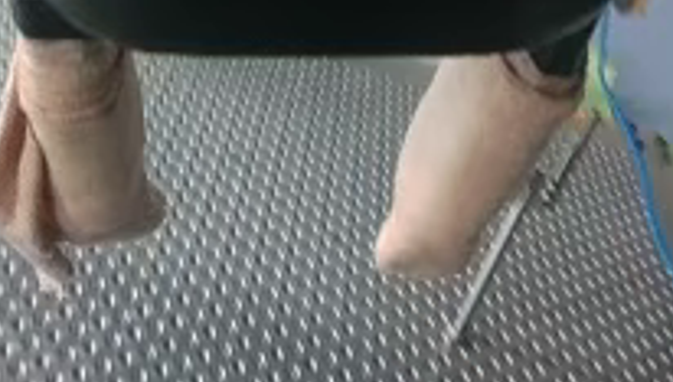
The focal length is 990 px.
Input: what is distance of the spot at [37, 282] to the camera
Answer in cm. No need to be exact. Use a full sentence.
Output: The range from the camera to the spot at [37, 282] is 55 centimeters.
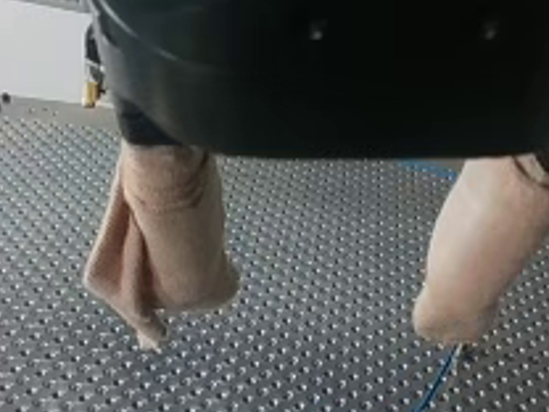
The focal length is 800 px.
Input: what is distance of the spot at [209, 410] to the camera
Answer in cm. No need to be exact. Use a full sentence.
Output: The range from the camera to the spot at [209, 410] is 59 centimeters.
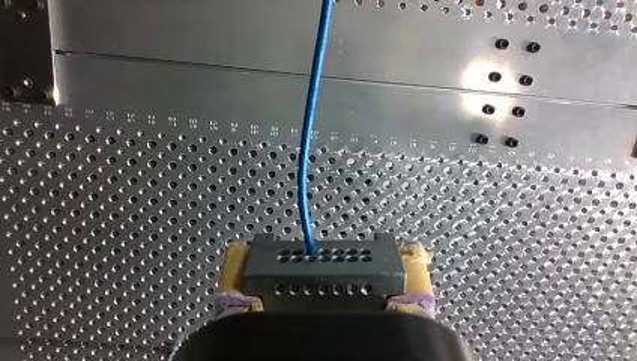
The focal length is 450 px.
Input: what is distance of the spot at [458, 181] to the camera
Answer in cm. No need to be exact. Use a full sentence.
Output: The range from the camera to the spot at [458, 181] is 47 centimeters.
